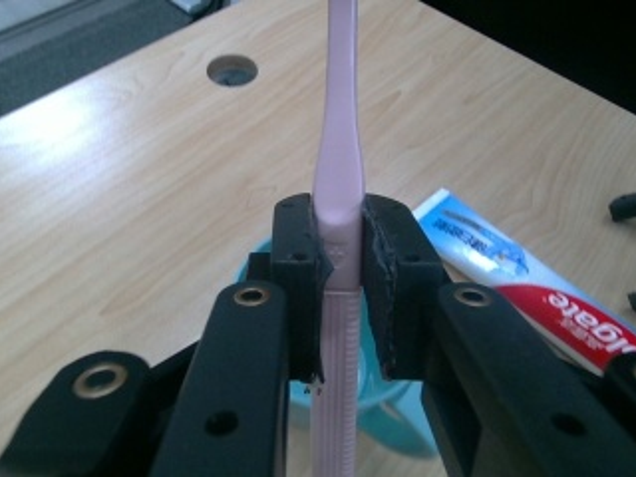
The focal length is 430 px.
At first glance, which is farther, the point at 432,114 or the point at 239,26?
the point at 239,26

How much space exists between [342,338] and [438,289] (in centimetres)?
3.0

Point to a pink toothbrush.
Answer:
(340,150)

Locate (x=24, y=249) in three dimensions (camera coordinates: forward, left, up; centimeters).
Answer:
(29.7, 20.6, -0.8)

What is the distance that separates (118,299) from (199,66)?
0.802 feet

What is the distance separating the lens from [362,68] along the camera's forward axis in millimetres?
432

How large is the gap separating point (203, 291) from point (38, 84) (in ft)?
4.292

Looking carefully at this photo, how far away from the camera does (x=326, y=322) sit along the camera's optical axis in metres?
0.100

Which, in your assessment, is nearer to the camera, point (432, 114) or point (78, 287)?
point (78, 287)

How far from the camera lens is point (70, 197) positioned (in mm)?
323

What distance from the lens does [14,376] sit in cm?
25.3

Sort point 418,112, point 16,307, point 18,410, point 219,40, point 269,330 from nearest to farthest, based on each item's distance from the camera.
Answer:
point 269,330
point 18,410
point 16,307
point 418,112
point 219,40

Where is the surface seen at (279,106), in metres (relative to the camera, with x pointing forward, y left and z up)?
(0.394, 0.036, 0.121)

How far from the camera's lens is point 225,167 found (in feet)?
1.152

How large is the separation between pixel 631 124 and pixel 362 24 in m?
0.289

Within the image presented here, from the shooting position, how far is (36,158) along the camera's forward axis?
1.113 ft

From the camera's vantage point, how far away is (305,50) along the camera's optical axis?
0.439 meters

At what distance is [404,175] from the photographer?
364 mm
